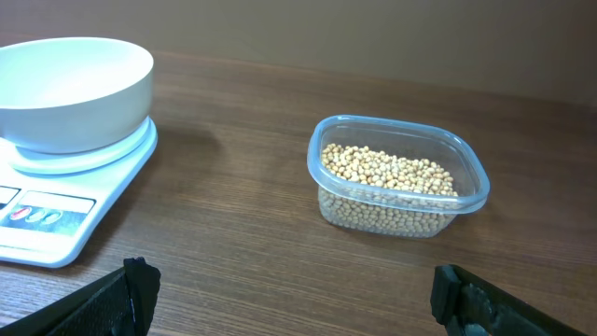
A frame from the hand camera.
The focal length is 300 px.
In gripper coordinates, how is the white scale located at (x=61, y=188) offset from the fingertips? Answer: Left by 22.2 cm; down by 6.4 cm; forward by 17.6 cm.
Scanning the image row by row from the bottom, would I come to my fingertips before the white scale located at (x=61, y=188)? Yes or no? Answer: Yes.
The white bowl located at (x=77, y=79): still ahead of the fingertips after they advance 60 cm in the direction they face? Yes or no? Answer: No.
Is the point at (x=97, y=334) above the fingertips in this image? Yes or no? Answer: No.
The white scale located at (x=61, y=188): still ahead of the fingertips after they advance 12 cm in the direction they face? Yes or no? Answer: Yes.
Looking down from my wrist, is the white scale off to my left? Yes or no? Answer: Yes.
